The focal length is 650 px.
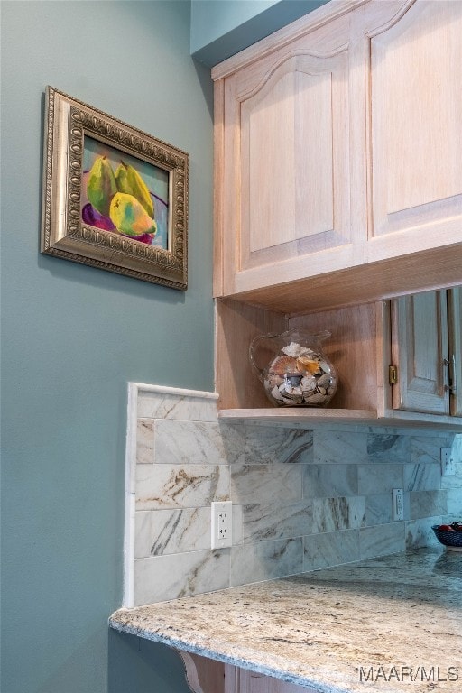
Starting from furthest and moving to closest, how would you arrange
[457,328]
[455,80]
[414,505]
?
[414,505] > [457,328] > [455,80]

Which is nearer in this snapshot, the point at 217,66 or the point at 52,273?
the point at 52,273

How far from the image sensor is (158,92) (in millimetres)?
1628

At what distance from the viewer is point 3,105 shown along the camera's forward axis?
4.25 ft

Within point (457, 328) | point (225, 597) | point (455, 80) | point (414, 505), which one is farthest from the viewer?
point (414, 505)

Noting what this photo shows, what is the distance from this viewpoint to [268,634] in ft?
3.94

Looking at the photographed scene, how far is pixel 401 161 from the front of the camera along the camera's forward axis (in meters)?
1.36

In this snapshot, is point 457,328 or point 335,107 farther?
point 457,328

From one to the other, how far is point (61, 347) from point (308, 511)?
3.09 feet

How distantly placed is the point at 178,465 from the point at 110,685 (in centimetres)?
49

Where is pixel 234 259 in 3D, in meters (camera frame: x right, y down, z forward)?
(0.01, -0.23, 1.69)

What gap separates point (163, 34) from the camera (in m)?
1.65

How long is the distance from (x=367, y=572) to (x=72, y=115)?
4.86 feet

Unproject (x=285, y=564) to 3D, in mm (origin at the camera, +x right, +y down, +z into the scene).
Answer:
(153, 609, 1806)

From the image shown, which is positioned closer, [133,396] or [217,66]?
[133,396]

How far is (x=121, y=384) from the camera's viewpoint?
57.1 inches

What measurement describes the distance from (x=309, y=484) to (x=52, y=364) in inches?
36.5

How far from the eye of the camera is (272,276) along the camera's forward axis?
1593 millimetres

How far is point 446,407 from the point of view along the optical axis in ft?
6.67

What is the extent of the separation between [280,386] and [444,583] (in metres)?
0.73

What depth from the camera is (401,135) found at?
1.37 m

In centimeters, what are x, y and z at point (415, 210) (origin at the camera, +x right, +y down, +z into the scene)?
(38, -28, 133)

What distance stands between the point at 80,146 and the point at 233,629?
1043mm
